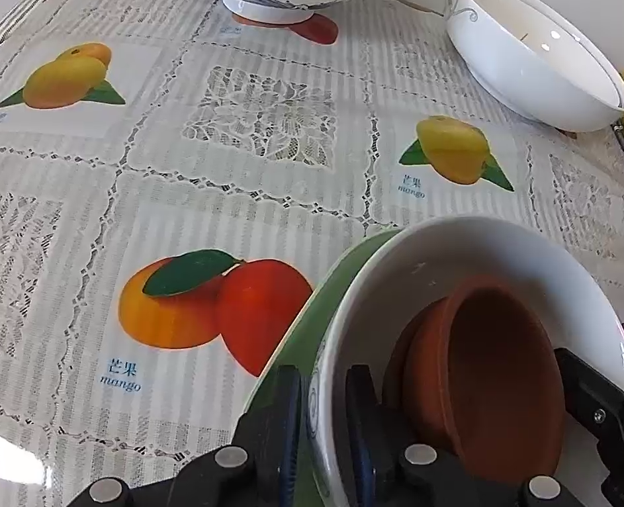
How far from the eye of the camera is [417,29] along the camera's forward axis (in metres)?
0.33

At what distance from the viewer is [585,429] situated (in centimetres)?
11.4

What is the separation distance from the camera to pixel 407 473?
6.9 cm

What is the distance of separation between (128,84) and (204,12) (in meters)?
0.10

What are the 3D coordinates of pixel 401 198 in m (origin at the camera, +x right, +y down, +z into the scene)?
(0.048, -0.030, 0.215)

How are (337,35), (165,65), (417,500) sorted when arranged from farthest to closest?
(337,35), (165,65), (417,500)

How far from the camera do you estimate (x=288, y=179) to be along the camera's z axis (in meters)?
0.20

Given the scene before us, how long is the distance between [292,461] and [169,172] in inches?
5.97

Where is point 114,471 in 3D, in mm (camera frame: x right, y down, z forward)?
(-74, 79, 122)

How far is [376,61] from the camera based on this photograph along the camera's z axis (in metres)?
0.28

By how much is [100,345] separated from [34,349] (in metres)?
0.03

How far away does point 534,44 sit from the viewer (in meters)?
0.34

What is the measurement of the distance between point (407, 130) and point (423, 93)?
56 mm

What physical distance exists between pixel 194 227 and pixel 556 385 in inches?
6.26

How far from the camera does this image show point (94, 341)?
14.3 cm

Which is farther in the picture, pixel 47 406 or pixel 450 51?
pixel 450 51

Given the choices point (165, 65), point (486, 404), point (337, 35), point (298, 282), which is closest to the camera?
point (486, 404)

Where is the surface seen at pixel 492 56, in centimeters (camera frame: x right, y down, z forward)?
(13.0, -14.5, 25.1)

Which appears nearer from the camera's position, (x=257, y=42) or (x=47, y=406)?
(x=47, y=406)

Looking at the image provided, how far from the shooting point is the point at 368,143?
0.23m

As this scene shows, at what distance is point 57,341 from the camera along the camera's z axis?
138 millimetres

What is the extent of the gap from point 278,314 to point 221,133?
0.10 meters

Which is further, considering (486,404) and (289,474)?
(486,404)
